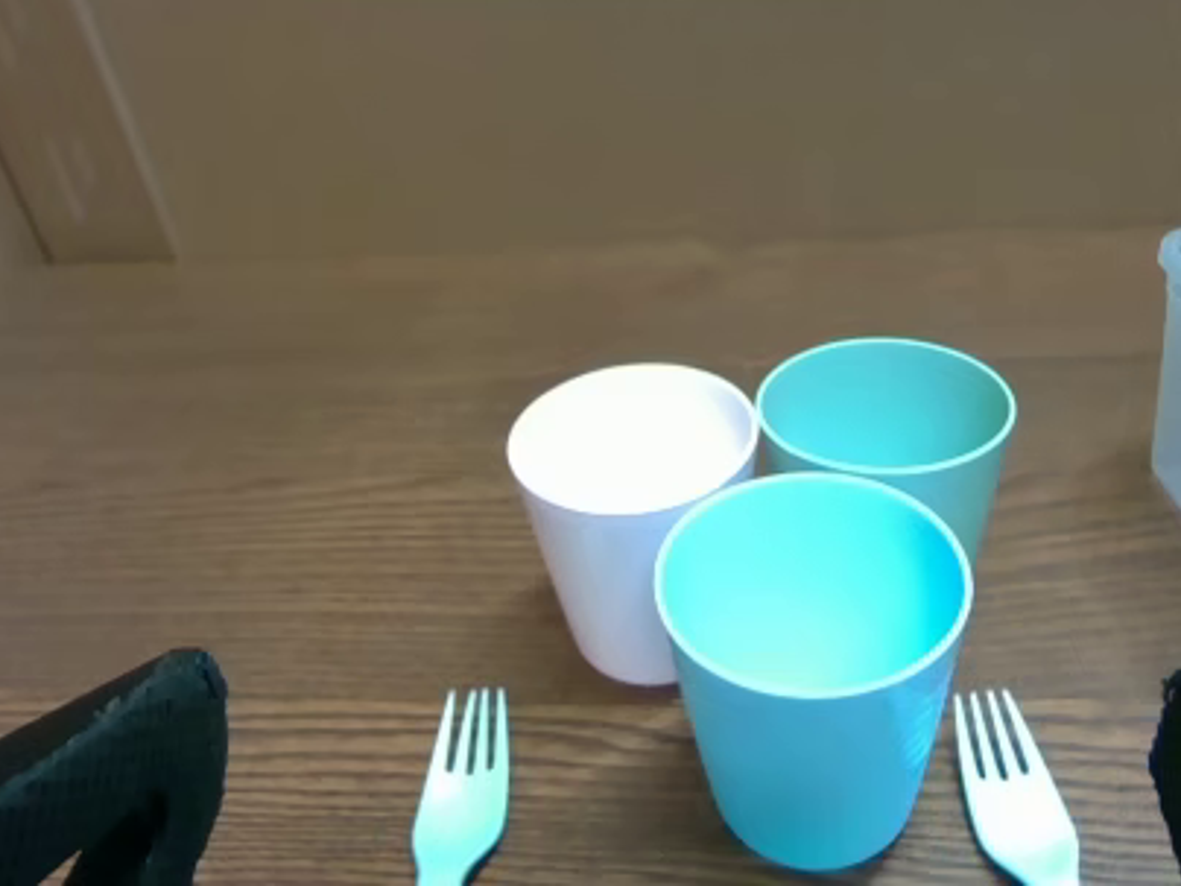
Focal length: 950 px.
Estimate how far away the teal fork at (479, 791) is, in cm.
29.0
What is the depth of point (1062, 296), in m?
0.519
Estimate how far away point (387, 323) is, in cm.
55.1
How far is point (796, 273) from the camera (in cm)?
57.0
